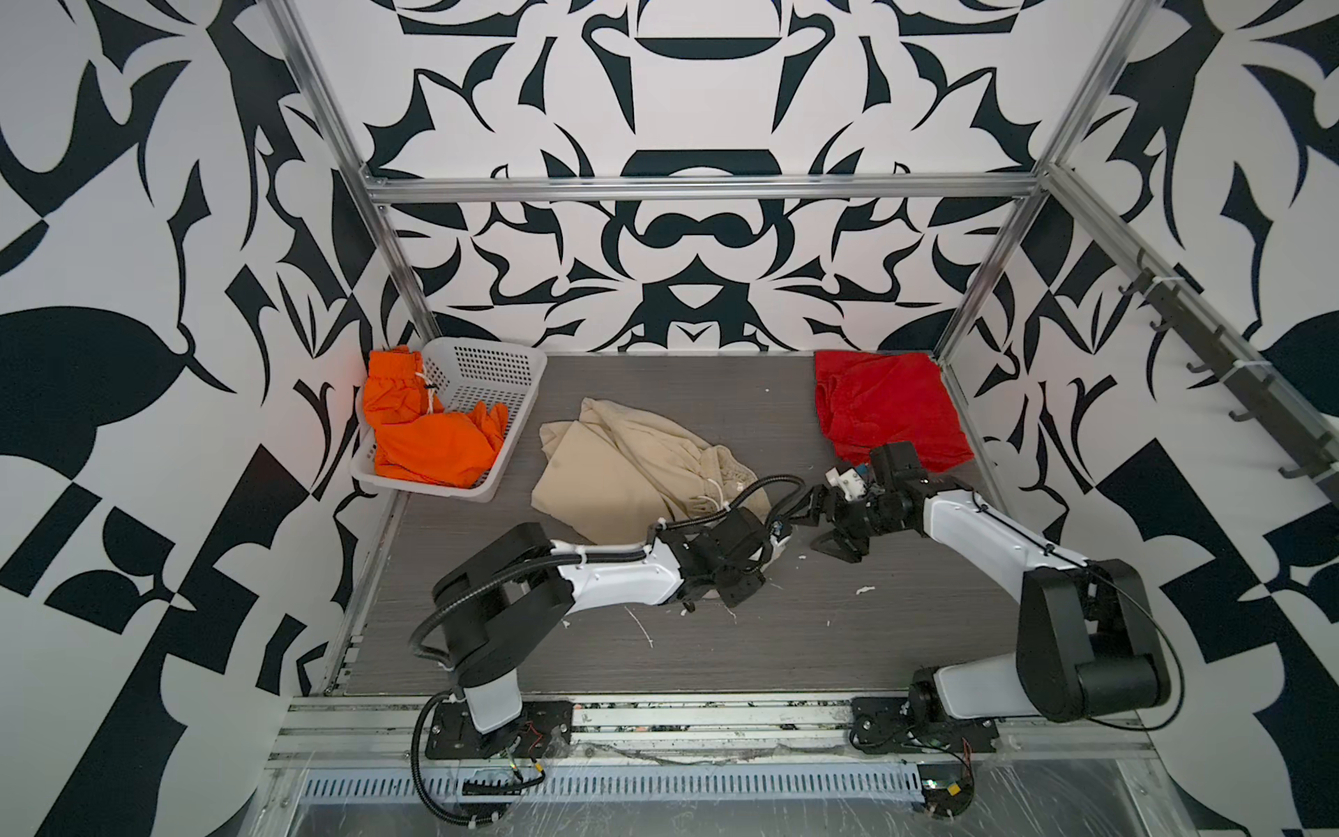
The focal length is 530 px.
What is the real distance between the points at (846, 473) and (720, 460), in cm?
23.6
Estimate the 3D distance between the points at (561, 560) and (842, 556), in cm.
50.6
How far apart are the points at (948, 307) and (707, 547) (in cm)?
87.6
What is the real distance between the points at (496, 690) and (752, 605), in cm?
43.5
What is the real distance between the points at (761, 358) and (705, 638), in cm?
67.3
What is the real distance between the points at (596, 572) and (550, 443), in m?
0.56
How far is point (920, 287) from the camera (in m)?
1.16
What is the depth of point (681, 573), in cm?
60.5
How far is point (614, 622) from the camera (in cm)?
85.3
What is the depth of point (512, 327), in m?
1.23
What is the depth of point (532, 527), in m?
0.50
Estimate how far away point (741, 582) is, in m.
0.78
